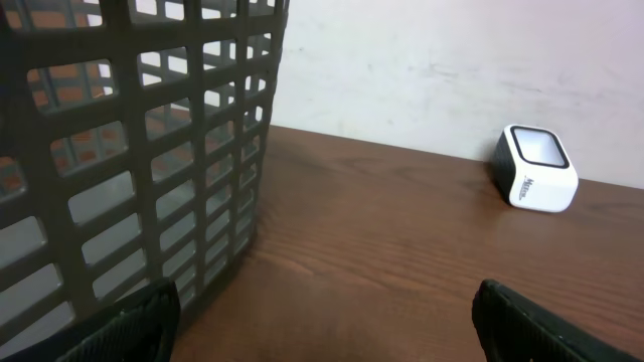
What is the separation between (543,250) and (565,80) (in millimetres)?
296

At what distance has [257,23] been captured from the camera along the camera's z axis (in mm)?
176

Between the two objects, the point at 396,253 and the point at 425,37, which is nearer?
the point at 396,253

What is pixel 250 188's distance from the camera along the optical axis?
0.250m

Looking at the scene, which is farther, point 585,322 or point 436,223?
point 436,223

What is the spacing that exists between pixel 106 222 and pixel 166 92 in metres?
0.058

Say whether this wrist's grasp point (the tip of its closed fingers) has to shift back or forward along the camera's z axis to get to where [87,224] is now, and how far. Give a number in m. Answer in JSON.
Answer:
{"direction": "forward", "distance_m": 0.028}

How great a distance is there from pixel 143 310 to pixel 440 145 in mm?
586

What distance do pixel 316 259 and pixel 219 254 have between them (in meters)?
0.121

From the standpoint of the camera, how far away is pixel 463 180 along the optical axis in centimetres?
52.5

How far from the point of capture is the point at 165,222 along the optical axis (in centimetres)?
16.5

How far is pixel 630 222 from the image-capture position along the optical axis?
478 millimetres

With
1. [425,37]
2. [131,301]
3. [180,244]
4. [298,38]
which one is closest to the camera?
[131,301]

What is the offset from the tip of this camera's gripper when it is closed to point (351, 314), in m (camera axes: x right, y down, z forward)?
(0.025, 0.082, 0.190)

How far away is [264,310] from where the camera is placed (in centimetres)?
27.8

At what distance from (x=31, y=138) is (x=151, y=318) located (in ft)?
0.212

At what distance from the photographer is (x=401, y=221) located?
0.412 meters

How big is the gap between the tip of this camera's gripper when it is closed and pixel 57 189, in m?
0.094

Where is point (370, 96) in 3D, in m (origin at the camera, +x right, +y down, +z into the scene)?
(0.081, -0.151, 0.576)

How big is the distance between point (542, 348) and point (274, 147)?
1.673 feet

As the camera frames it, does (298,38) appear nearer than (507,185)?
No

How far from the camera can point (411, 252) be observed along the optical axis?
36.4cm

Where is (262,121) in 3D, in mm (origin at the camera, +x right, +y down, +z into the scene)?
(-43, -41, 225)

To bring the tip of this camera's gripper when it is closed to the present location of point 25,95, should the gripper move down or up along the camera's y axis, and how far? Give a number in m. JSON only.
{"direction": "up", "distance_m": 0.058}

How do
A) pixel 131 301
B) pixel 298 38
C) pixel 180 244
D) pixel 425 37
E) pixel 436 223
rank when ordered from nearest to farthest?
pixel 131 301 → pixel 180 244 → pixel 436 223 → pixel 425 37 → pixel 298 38

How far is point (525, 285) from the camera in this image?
342 mm

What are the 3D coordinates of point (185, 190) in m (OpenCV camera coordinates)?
(-0.081, 0.005, 0.189)
